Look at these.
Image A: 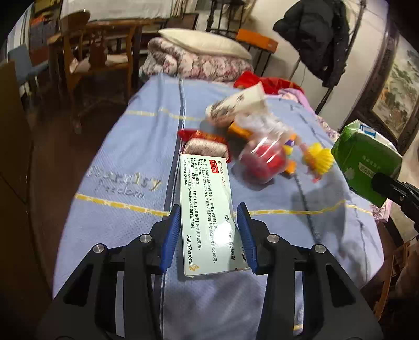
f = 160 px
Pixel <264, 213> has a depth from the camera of 15.8 cm.
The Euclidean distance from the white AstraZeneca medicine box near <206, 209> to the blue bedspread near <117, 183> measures 9.4 cm.
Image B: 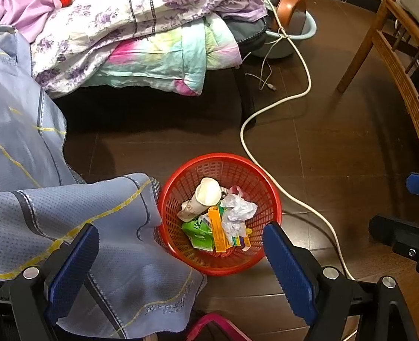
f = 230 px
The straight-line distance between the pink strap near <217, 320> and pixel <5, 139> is 48.6 cm.
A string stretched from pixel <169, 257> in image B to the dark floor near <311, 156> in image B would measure 50.8 cm.
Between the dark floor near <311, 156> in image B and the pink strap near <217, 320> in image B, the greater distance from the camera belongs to the dark floor.
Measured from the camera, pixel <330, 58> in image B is 77.7 cm away.
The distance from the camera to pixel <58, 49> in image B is 31.2 cm.
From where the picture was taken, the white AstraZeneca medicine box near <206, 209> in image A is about 11.8 cm away.
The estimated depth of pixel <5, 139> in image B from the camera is 16.7 cm.
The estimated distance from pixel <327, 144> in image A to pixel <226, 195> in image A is 33.7 cm.
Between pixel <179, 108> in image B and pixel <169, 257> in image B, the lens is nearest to pixel <169, 257> in image B.
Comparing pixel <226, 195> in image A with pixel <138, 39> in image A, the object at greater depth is pixel <138, 39> in image A.
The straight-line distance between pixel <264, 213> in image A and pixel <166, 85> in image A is 31.4 cm.
